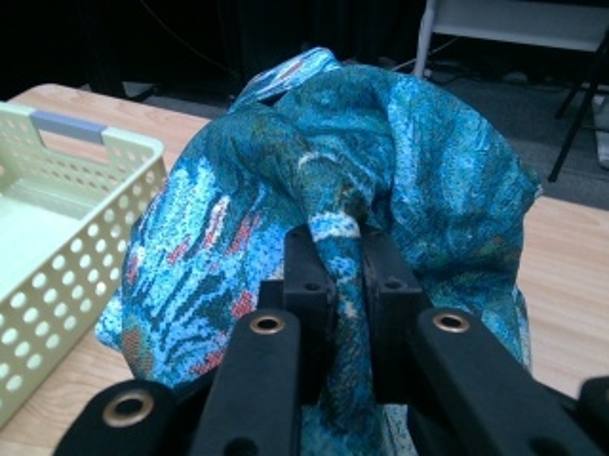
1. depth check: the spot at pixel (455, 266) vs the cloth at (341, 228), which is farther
The spot at pixel (455, 266).
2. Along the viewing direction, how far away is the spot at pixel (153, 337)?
About 4 inches.
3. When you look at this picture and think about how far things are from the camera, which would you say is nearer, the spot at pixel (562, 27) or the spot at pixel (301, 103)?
The spot at pixel (301, 103).
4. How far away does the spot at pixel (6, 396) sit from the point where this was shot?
About 9 inches.
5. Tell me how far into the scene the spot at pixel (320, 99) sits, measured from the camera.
About 5 inches.
